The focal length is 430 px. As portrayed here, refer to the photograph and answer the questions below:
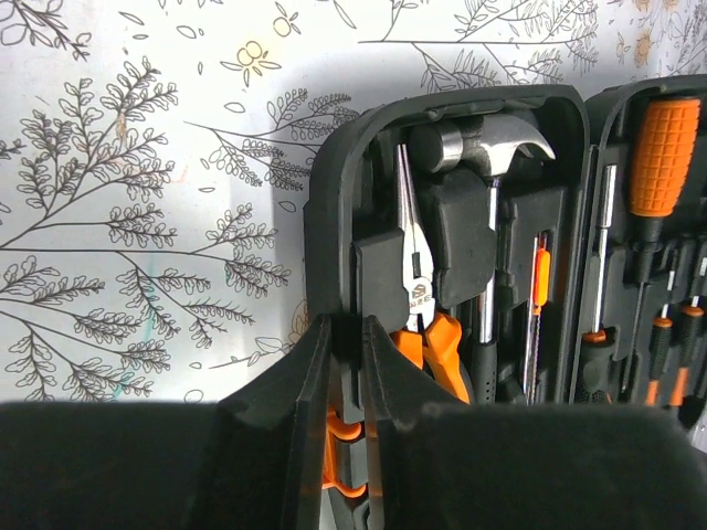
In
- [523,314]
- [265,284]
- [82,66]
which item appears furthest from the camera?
[523,314]

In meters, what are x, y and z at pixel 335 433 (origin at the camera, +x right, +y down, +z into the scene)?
(-0.008, 0.059, 0.154)

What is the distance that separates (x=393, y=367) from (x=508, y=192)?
12.0 cm

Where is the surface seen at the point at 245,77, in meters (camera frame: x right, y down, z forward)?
(-0.035, -0.060, 0.134)

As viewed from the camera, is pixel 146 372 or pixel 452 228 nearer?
pixel 146 372

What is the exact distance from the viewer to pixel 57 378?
0.404 ft

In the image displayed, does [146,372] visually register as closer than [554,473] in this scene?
No

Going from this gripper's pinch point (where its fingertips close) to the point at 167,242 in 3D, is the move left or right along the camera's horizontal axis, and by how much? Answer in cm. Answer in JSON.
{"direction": "left", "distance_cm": 5.5}

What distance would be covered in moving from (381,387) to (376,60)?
12.7 centimetres

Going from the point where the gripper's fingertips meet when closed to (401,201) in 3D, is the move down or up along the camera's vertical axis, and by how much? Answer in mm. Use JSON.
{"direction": "up", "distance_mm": 43}

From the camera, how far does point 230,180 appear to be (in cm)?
13.9

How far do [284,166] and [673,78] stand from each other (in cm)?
20.6

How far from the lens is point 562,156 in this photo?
0.658 feet

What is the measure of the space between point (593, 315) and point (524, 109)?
13.0 cm

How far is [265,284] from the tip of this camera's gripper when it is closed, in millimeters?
33

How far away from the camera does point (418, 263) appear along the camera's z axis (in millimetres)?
163

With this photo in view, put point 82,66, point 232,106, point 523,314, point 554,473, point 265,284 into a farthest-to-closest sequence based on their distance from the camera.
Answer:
point 523,314 > point 265,284 > point 232,106 > point 82,66 > point 554,473

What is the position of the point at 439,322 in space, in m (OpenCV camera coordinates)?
(0.034, 0.022, 0.178)

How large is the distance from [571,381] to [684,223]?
5.02 inches

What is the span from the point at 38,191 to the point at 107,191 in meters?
0.016

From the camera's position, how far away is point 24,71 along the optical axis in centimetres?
10.3

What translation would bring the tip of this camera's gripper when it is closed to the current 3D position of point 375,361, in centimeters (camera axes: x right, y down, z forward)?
(0.8, 0.3, -4.9)

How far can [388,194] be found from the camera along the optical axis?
15.8cm

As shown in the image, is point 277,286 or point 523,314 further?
point 523,314

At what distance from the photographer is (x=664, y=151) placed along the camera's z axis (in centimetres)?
22.3

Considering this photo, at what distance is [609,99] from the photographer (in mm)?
206

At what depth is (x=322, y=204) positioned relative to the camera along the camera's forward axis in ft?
0.456
